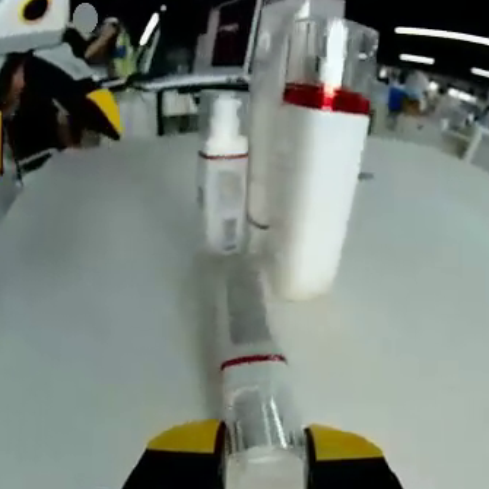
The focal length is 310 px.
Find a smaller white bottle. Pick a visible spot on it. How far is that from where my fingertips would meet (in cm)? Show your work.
Where the fingertips would meet: at (293, 408), depth ≈ 12.8 cm
Smaller white bottle: at (224, 158), depth ≈ 17.5 cm
Ahead = object depth − fingertip depth = 17.5 − 12.8 = 4.7 cm
Right of the fingertips ≈ -3.8 cm
Down from the fingertips ≈ -13.0 cm
Distance = √(ahead² + right² + down²) = √(4.7² + (-3.8)² + (-13.0)²) = 14.3 cm
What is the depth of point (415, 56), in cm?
286.1
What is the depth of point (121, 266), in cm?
21.4
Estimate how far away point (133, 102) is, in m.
1.263
